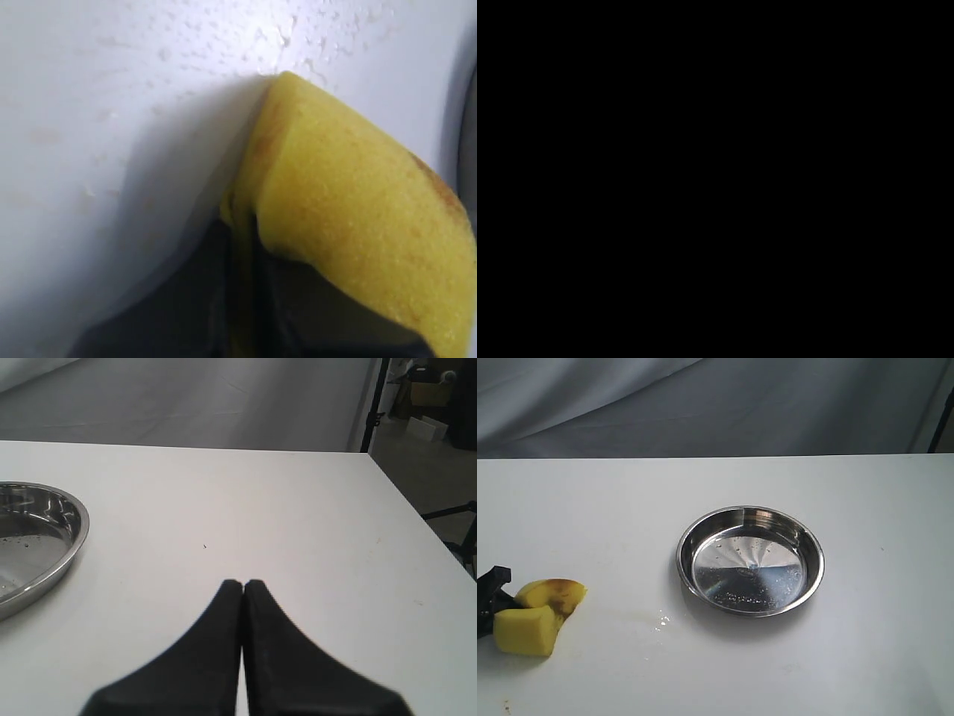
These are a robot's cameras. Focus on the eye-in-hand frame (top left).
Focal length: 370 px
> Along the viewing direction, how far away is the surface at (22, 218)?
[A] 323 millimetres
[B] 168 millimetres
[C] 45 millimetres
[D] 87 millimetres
D
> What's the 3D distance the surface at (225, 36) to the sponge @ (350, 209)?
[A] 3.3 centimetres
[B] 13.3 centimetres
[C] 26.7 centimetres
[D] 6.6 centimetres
D
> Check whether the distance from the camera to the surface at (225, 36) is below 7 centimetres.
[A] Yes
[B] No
B
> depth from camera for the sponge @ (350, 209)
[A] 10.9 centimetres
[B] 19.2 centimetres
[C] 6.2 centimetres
A
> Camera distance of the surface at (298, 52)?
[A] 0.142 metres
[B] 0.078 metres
A
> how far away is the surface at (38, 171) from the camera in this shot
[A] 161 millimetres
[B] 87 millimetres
B
